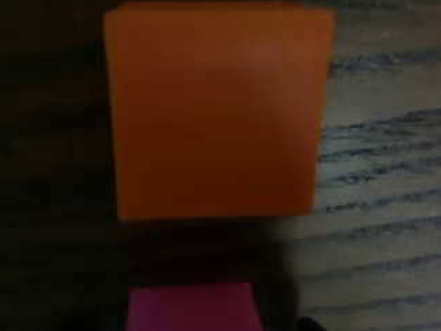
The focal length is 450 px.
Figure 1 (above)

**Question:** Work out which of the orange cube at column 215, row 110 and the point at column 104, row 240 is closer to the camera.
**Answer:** The orange cube at column 215, row 110.

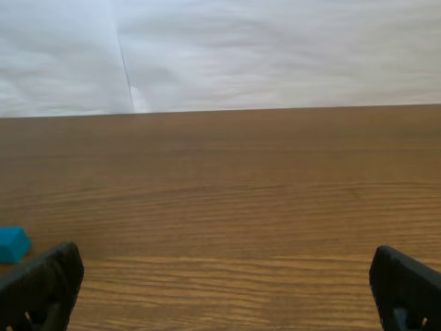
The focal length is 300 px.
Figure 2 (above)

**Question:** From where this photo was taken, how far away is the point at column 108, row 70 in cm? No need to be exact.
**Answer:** 60 centimetres.

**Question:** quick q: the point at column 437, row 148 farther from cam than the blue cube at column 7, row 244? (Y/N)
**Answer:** Y.

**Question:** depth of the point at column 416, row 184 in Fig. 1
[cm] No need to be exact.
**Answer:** 9 centimetres.

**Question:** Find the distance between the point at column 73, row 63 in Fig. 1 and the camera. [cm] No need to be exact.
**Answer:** 7 centimetres.

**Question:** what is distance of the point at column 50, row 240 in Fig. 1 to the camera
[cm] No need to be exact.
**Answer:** 9 centimetres.

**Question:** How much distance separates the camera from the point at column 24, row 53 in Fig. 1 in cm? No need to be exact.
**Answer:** 7 centimetres.

